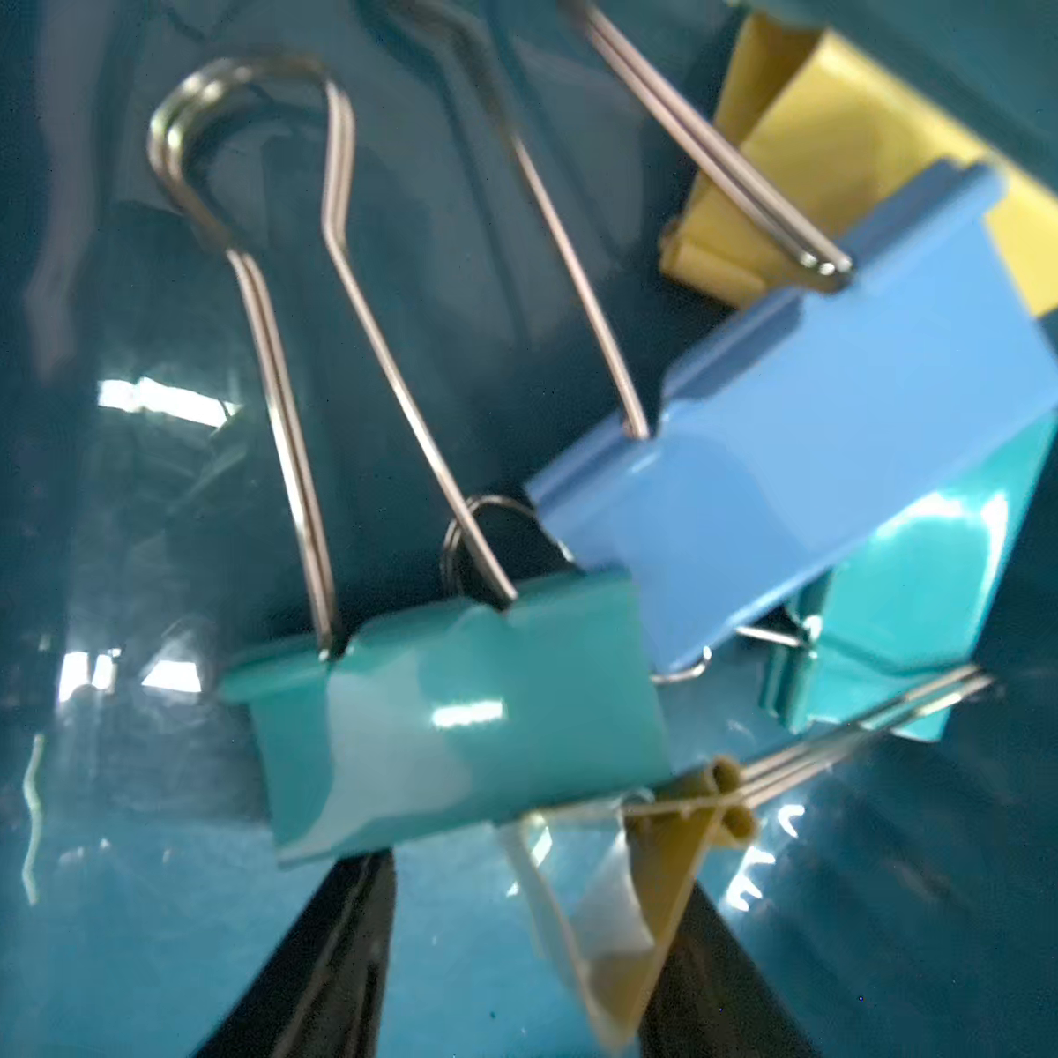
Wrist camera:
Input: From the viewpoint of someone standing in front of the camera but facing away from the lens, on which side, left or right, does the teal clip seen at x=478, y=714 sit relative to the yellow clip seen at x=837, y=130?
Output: Left.
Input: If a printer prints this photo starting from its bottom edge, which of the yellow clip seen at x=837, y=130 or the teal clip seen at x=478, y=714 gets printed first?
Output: The teal clip.
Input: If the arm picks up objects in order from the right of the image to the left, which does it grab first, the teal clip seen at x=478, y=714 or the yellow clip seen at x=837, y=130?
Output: The yellow clip.
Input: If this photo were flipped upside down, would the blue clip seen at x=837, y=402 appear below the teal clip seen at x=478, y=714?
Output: Yes.
